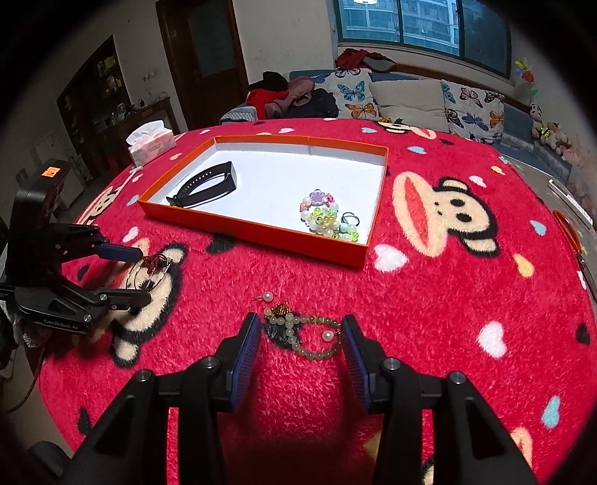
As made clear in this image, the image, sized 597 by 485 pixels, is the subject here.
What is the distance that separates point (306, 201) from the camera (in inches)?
9.25

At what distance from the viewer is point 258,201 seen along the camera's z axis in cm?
25.5

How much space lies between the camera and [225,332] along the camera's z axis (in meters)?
0.156

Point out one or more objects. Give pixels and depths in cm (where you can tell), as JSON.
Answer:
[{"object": "pearl bead bracelet", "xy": [310, 336]}, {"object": "loose pearl earring", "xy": [268, 297], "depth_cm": 17.4}, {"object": "red cartoon-monkey blanket", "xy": [448, 299], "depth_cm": 15.4}, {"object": "tissue box", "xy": [151, 144], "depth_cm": 41.8}]

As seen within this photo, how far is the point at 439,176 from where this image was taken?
258mm

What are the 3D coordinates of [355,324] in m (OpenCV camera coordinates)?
(0.028, 0.033, 0.107)

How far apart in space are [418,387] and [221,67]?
8.696 ft

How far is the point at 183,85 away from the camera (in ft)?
5.567

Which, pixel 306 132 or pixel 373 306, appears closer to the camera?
pixel 373 306

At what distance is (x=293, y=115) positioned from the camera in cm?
127.5

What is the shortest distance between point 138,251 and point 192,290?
3.76 inches

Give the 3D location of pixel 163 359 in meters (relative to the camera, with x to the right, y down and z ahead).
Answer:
(-0.106, 0.080, 0.143)

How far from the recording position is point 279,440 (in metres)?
0.105

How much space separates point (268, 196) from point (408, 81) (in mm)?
1741

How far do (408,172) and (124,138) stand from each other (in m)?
2.389

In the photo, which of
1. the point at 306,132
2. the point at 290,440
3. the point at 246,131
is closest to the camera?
the point at 290,440

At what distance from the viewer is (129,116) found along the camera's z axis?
1.463m

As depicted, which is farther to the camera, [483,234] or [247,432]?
[483,234]
